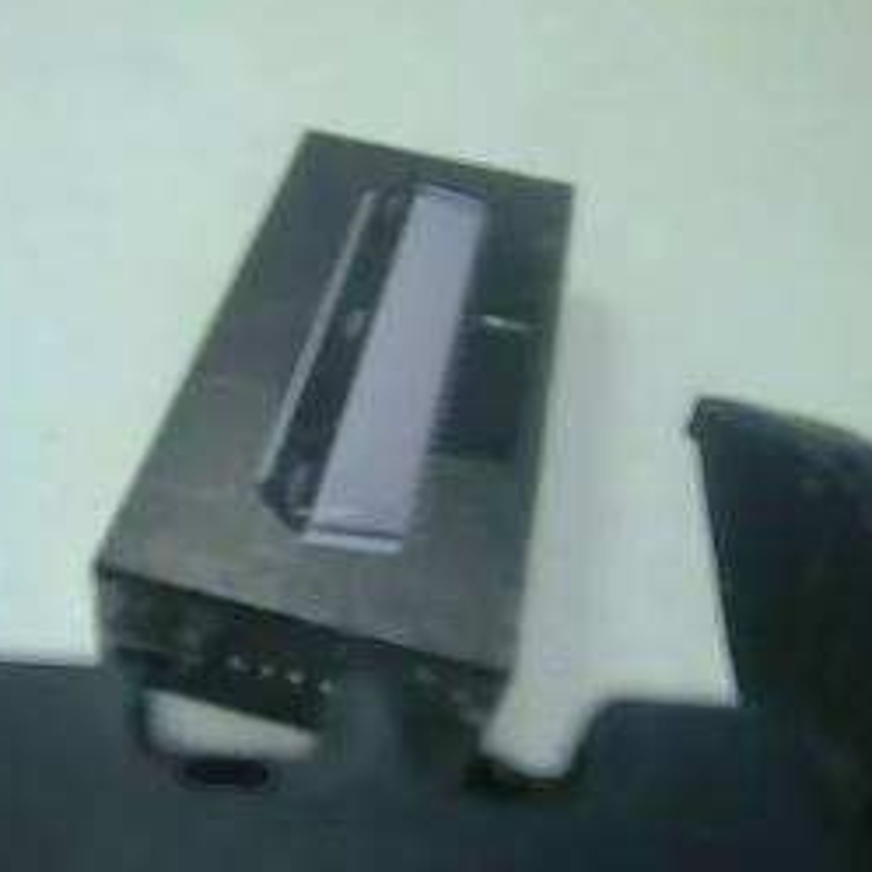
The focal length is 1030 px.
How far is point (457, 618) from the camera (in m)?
0.127
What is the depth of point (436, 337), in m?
0.161
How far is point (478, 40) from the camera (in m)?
0.290
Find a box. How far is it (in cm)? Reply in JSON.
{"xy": [327, 516], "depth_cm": 13.5}
